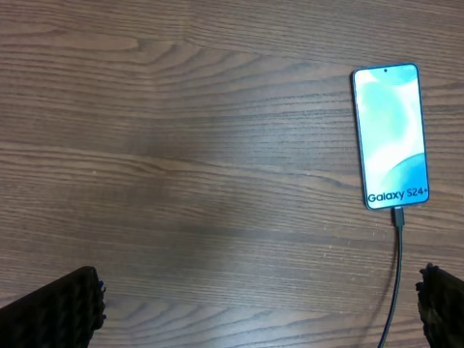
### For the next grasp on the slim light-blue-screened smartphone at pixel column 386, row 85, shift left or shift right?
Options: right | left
right

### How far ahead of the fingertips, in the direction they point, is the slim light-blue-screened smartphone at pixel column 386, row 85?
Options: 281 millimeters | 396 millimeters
281 millimeters

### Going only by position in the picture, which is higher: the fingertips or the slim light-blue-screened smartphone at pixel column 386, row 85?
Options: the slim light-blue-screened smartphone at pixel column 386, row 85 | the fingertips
the slim light-blue-screened smartphone at pixel column 386, row 85

